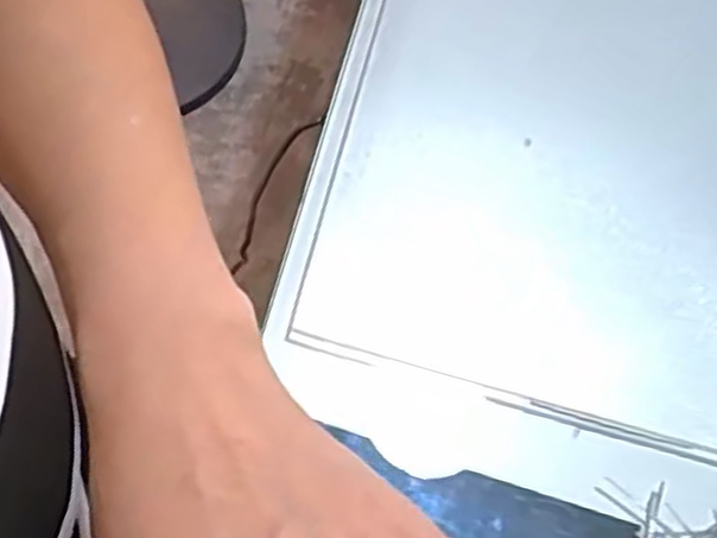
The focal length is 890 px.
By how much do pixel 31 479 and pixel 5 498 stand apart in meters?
0.01

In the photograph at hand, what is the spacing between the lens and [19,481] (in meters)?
0.35

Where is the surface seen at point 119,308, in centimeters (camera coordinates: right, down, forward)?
(-6.7, 1.1, 24.5)

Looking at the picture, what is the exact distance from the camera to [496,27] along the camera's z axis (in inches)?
16.95

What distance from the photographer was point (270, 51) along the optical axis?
130.0 cm

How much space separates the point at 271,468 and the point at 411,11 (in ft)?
0.93

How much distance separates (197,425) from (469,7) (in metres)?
0.27

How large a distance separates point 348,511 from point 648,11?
27.9 cm

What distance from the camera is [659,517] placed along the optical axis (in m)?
0.28

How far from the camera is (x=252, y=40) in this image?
52.01 inches

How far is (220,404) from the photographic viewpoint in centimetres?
23.0

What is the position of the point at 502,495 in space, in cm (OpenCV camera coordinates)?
(4.2, 6.7, 27.5)

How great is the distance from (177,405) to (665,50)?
301mm

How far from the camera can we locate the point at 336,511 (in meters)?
0.21

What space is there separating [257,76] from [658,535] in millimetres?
1095

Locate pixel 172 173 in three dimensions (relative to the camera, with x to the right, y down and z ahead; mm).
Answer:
(-59, -30, 276)

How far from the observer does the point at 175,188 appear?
272 millimetres

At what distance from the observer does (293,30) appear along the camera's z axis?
1300 millimetres
